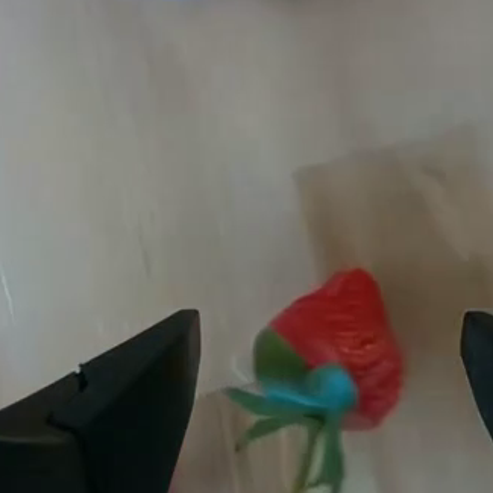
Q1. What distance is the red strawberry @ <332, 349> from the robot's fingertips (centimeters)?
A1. 1.4 cm away.

